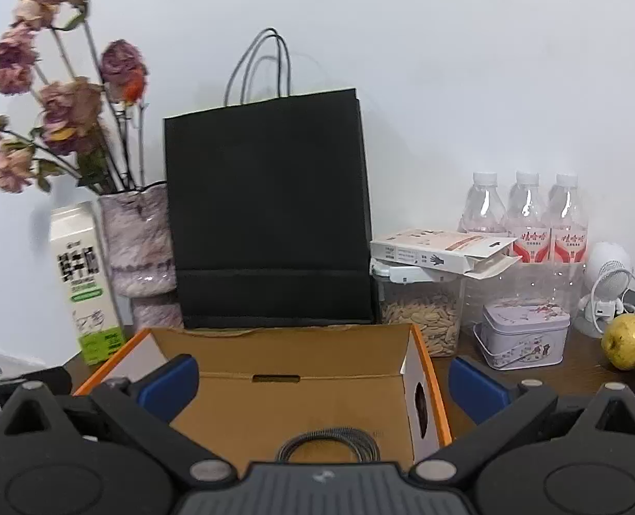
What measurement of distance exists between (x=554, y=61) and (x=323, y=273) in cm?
45.3

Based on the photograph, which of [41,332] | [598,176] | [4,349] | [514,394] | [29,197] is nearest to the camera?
[514,394]

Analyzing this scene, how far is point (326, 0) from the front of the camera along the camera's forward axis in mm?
463

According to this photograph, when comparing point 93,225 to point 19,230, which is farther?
point 19,230

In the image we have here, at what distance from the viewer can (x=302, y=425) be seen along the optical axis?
14.55 inches

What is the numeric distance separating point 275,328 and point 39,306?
0.680 metres

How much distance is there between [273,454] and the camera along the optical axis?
33.0 centimetres

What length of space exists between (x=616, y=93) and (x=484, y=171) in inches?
10.59

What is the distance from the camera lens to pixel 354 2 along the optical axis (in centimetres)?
45.8

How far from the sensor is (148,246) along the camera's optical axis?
486 mm

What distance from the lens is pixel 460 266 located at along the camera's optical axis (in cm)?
38.3

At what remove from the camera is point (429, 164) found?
50.7cm

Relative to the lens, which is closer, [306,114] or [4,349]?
[306,114]

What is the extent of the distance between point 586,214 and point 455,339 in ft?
0.859

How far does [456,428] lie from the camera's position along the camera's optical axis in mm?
334

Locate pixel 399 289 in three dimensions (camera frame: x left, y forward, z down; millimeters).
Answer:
(-100, 457, 39)

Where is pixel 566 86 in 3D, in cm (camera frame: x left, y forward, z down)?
(-35.8, 43.0, -25.2)
